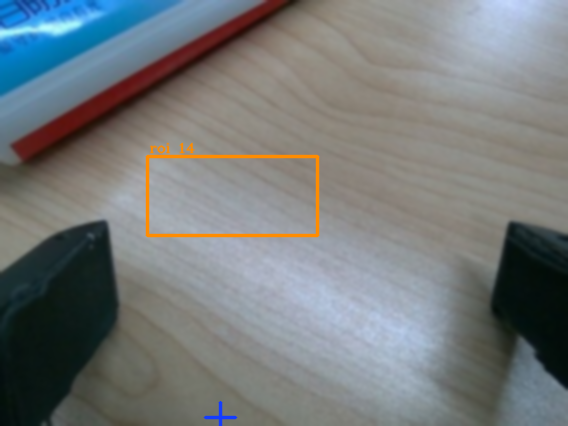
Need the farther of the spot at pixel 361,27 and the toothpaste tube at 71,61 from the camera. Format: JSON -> {"estimate": "spot at pixel 361,27"}
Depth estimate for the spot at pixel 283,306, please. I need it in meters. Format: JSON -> {"estimate_m": 0.098}
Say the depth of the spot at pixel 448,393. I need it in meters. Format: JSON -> {"estimate_m": 0.090}
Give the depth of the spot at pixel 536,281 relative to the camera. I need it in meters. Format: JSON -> {"estimate_m": 0.073}
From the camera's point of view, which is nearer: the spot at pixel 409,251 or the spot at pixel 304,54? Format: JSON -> {"estimate": "spot at pixel 409,251"}
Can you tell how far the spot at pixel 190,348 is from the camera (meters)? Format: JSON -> {"estimate_m": 0.092}
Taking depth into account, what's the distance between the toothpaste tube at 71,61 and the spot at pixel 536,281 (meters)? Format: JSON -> {"estimate_m": 0.117}
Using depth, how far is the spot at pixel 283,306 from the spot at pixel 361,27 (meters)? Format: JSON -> {"estimate_m": 0.107}
